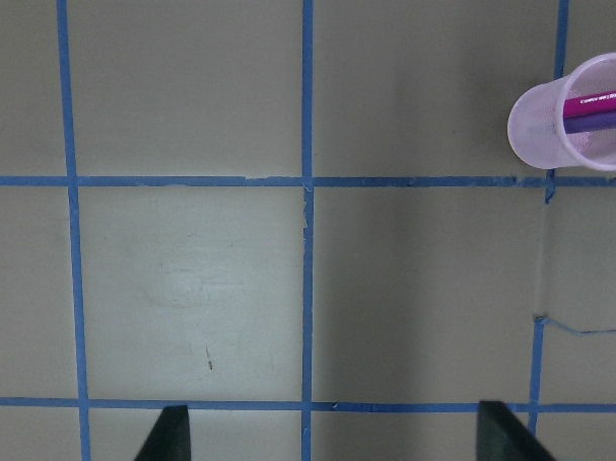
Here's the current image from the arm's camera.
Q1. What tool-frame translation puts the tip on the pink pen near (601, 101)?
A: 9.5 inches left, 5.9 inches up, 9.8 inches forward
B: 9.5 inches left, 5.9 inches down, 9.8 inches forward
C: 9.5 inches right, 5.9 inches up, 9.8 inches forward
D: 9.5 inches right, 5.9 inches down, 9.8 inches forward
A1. C

